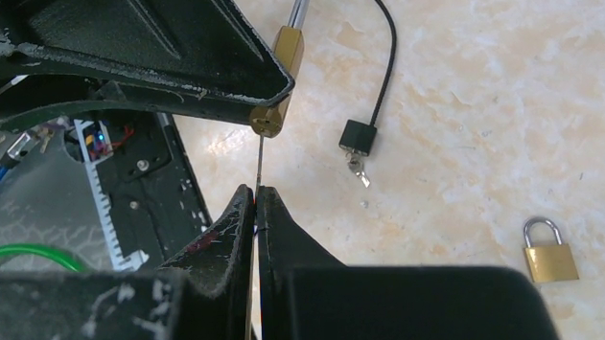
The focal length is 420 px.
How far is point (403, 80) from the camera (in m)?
0.47
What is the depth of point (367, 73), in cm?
48.1
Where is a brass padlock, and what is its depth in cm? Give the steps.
Location: (550, 262)
Edge pixels: (538, 217), (556, 280)
Size in the image = √((556 − 538)² + (280 − 217)²) = 66 px
Real size ≈ 5.7 cm
Depth = focal length × real size ÷ size in the image = 420 × 5.7 ÷ 66 = 36.3 cm
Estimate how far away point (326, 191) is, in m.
0.46
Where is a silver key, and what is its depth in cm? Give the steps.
Location: (356, 163)
Edge pixels: (351, 154), (362, 183)
Size in the image = √((362 − 351)² + (183 − 154)²) = 31 px
Real size ≈ 3.4 cm
Depth = focal length × real size ÷ size in the image = 420 × 3.4 ÷ 31 = 46.1 cm
